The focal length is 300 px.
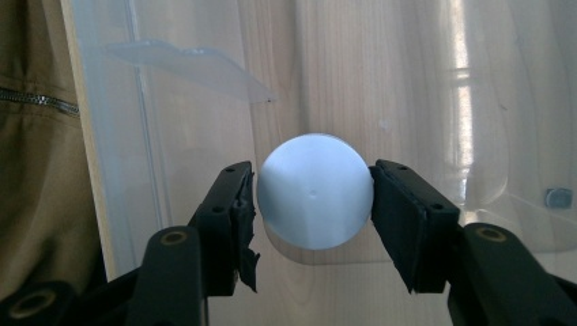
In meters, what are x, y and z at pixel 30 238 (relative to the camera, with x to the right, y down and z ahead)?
(-0.178, 0.052, 0.203)

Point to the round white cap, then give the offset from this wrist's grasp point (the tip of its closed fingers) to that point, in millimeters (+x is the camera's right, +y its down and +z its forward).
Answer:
(313, 189), offset (-1, 1, -28)

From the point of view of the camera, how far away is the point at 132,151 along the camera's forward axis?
0.558ft

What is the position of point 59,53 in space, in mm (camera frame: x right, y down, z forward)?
(-150, -72, 193)

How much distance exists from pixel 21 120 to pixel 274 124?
0.561 ft

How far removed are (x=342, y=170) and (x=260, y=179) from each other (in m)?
0.024

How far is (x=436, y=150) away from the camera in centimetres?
15.0

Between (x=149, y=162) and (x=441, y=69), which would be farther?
(x=149, y=162)

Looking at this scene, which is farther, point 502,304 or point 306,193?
point 306,193

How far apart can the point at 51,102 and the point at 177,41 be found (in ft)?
0.368

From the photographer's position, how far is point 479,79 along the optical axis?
0.144 metres

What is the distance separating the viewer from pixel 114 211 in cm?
17.6

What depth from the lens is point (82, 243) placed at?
22.6cm

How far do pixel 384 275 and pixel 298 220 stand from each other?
9.9 cm

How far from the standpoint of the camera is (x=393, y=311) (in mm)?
162

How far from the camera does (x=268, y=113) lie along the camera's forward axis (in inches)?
6.22

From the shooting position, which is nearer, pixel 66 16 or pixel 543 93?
pixel 543 93

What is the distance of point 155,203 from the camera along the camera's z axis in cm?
17.2
